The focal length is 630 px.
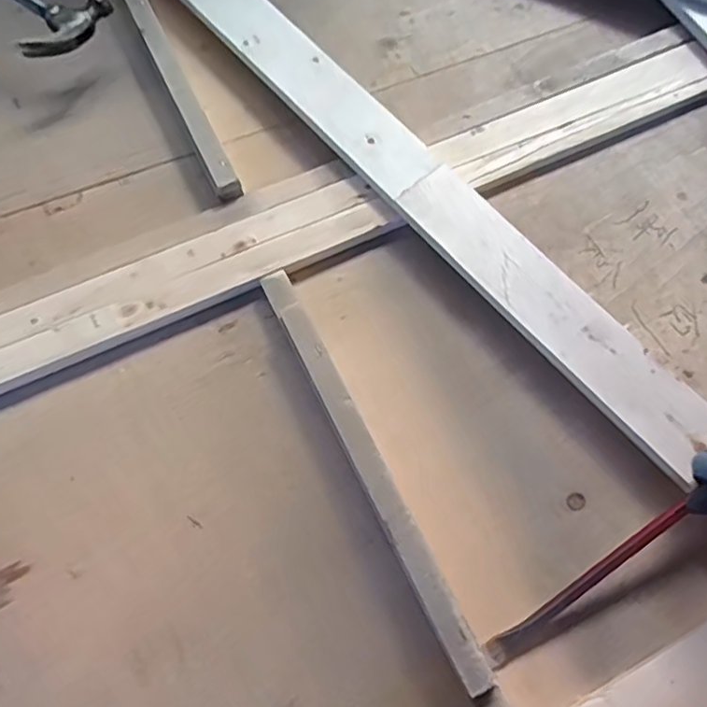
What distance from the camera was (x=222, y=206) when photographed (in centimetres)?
66.3

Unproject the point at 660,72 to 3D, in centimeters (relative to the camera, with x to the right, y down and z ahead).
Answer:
(35.2, -32.1, 68.8)

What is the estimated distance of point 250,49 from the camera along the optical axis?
71.3 centimetres

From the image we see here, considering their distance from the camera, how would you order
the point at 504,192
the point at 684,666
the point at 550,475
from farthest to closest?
the point at 504,192 > the point at 550,475 > the point at 684,666

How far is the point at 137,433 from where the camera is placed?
58.6cm

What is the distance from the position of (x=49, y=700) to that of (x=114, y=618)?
0.234ft

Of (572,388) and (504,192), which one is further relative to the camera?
(504,192)

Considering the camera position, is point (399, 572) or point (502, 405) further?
point (502, 405)

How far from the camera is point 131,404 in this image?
597 mm

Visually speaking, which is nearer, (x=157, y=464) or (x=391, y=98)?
(x=157, y=464)

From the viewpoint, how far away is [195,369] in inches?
23.78

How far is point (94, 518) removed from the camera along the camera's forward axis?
564mm

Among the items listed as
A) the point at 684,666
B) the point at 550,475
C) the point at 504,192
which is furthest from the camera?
the point at 504,192

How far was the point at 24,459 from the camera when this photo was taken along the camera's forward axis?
0.590 m

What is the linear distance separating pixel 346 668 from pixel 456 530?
0.141m

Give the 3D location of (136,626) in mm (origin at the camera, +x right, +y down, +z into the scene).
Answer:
(-172, 220, 524)

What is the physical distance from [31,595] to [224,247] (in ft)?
1.140

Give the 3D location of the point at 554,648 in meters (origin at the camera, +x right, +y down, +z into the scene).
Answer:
(0.164, 0.240, 0.494)

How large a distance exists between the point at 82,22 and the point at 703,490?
0.758 meters

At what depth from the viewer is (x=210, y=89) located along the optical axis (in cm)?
73.7

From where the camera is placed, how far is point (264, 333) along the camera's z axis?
2.027 ft

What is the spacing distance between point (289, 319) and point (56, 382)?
0.741ft

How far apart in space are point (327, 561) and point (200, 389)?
0.195m
